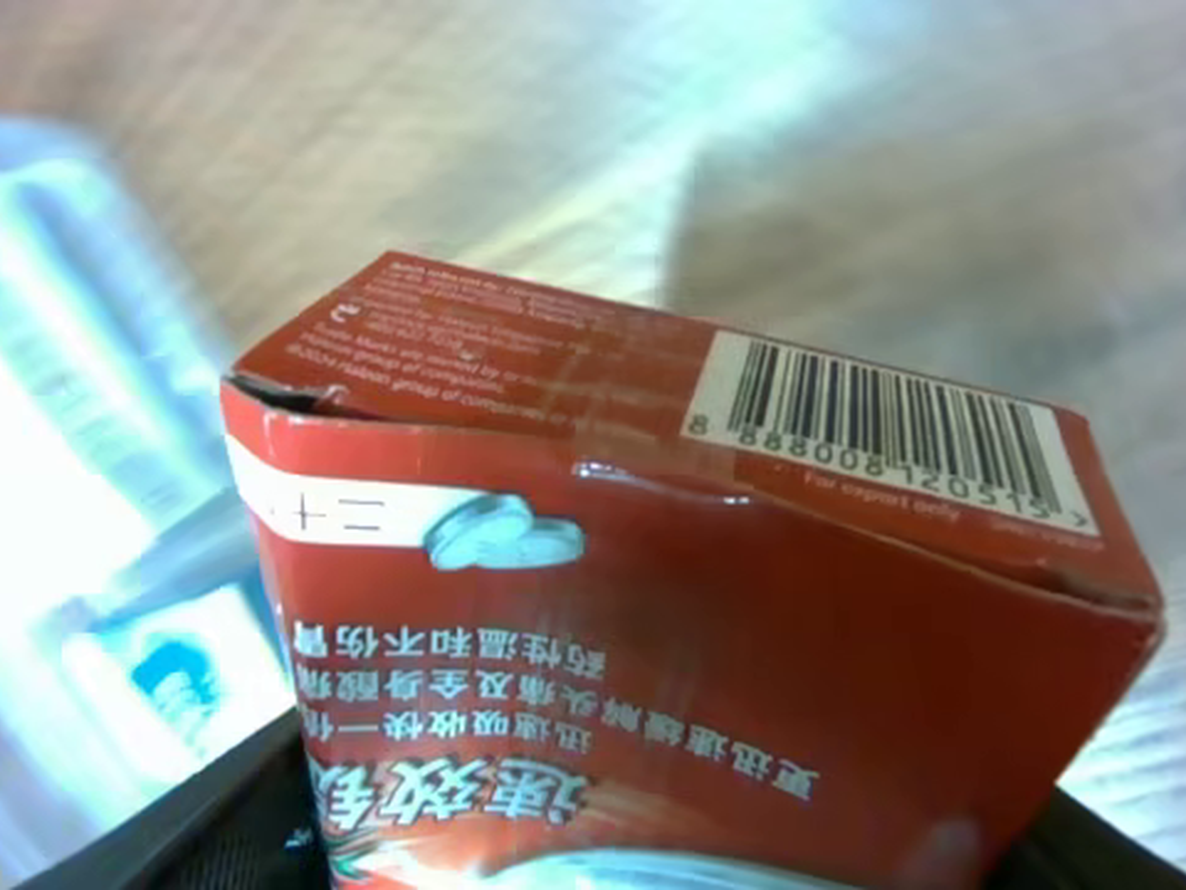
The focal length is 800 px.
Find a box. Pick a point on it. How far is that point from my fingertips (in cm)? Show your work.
Where the fingertips would meet: pixel (606, 736), depth: about 9.5 cm
Box: pixel (717, 592), depth: about 5.6 cm
Ahead = object depth - fingertip depth = 5.6 - 9.5 = -3.9 cm
Right of the fingertips: about 0.8 cm
Down from the fingertips: about -2.4 cm
Total distance = sqrt(ahead^2 + right^2 + down^2) = sqrt((-3.9)^2 + 0.8^2 + (-2.4)^2) = 4.6 cm
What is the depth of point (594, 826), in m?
0.072
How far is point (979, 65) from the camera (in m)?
0.158
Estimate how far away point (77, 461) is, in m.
0.215
